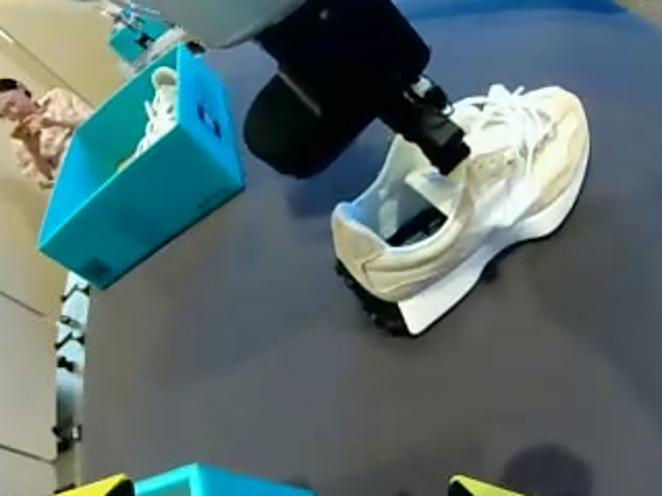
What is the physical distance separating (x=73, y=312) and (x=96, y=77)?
151.7 centimetres

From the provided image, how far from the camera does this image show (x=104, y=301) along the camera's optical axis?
24.90 inches

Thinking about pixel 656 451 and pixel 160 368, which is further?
pixel 160 368

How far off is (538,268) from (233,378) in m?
0.32

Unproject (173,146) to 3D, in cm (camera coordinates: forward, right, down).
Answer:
(51.9, -19.4, -13.3)

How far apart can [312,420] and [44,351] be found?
81.03 inches

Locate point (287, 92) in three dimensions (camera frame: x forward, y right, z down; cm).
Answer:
(24.3, -2.3, -9.1)

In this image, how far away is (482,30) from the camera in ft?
1.87

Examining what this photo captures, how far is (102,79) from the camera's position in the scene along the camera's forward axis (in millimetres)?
2436

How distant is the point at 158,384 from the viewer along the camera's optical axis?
0.48 meters

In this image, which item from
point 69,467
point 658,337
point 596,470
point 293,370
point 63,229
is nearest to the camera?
point 596,470

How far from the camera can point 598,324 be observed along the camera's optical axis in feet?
0.98

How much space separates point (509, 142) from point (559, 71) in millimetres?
249

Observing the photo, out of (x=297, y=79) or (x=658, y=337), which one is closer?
(x=297, y=79)

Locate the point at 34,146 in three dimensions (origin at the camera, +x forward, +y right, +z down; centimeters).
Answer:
(170.0, -137.3, -54.2)

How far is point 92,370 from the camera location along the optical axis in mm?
555

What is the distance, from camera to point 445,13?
2.093 feet

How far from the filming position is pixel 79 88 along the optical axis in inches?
96.13

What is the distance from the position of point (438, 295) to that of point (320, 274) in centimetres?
13.7

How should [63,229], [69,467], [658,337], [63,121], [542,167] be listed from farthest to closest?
[63,121], [69,467], [63,229], [542,167], [658,337]

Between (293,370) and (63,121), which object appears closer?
(293,370)

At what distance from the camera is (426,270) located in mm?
337

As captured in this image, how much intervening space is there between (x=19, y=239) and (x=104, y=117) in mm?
1762
